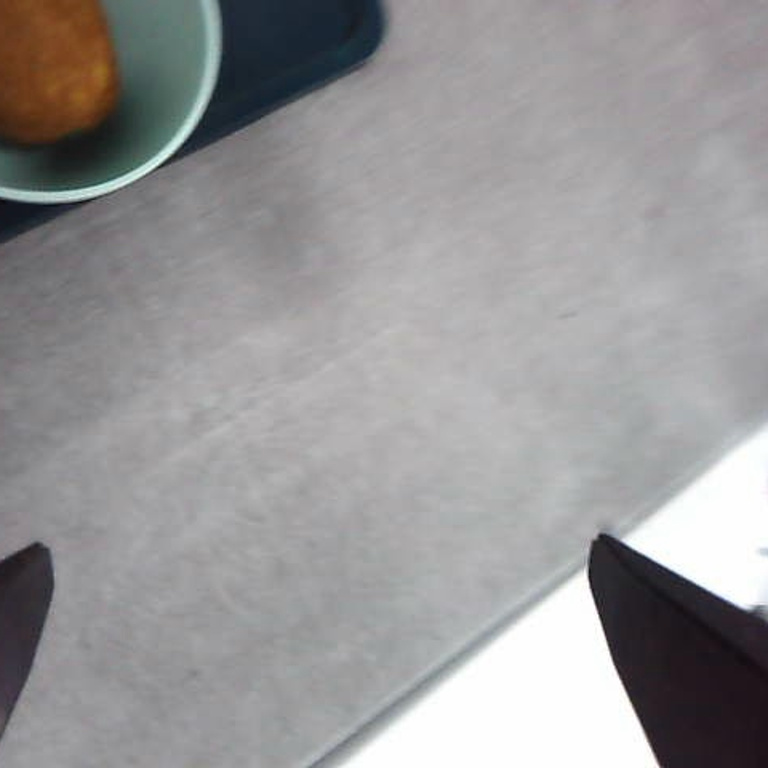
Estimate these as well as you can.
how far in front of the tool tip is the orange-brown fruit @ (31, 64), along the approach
16.1 centimeters.

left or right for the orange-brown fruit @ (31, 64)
Left.

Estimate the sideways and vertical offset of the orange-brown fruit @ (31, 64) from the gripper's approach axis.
Left: 9.9 centimeters, up: 8.6 centimeters.

